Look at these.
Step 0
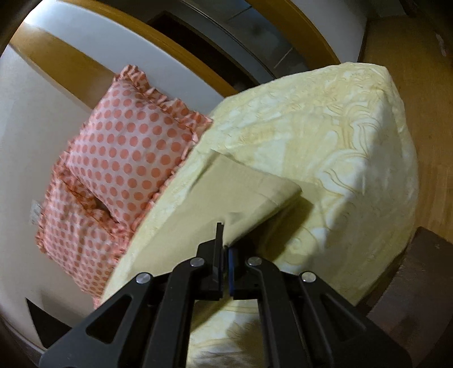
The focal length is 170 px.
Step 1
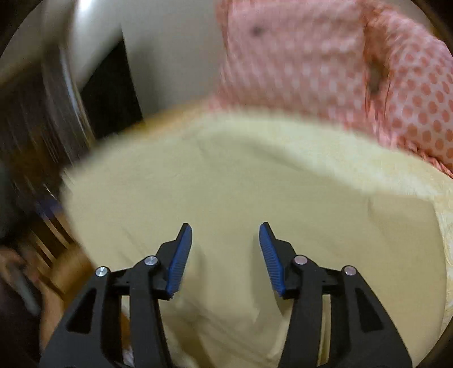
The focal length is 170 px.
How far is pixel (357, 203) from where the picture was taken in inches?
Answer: Its depth is about 5.3 inches.
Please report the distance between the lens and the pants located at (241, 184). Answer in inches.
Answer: I'd estimate 7.2 inches.
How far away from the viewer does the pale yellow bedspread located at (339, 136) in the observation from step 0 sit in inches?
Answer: It's roughly 4.0 inches from the lens.
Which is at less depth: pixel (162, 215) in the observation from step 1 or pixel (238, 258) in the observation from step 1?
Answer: The nearer one is pixel (238, 258) in the observation from step 1.
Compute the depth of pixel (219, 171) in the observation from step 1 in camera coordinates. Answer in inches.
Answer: 8.3 inches.
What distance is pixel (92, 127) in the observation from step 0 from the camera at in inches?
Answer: It's about 16.0 inches away.
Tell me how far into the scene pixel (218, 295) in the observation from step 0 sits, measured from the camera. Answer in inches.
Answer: I'd estimate 2.6 inches.
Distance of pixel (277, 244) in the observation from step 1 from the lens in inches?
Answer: About 3.5 inches from the camera.
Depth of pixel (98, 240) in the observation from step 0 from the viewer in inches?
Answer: I'd estimate 18.7 inches.
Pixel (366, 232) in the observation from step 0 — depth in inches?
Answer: About 2.5 inches from the camera.
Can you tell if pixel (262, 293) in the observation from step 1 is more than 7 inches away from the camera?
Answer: no
